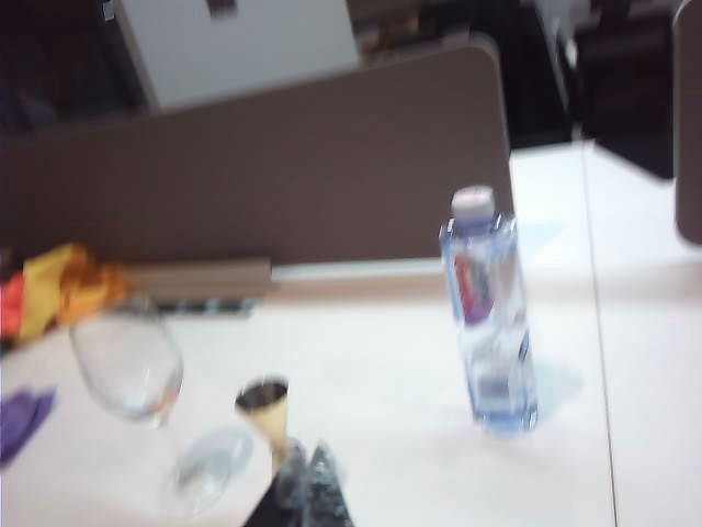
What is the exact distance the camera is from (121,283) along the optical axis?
101.2cm

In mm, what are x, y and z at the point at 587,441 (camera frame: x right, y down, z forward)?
(200, 156, 436)

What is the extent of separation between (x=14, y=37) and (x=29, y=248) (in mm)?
1989

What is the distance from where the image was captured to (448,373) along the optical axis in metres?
0.564

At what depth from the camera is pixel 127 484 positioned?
0.513 m

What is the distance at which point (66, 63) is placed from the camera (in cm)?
254.4

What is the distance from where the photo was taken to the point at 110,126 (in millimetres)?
869

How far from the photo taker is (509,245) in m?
0.392

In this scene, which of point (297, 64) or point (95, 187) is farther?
point (297, 64)

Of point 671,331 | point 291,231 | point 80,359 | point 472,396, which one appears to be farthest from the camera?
point 291,231

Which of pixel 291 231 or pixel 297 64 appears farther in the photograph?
pixel 297 64

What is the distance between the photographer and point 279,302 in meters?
0.832

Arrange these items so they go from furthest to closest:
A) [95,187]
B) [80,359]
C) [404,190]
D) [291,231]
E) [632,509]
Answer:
[95,187] > [291,231] > [404,190] > [80,359] > [632,509]

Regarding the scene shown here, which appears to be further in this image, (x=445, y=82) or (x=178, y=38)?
(x=178, y=38)

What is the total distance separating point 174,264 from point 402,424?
646mm

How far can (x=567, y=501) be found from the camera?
389 mm

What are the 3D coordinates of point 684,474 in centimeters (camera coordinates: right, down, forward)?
(25.4, 16.5, 38.6)

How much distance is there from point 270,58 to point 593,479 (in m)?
2.577

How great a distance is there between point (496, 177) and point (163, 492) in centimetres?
54.9

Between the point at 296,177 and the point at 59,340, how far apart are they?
51.8 centimetres

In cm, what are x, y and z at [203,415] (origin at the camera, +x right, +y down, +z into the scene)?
(-18.2, 18.2, 59.2)

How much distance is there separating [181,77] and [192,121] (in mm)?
1990

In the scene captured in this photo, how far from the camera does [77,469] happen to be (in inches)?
21.78
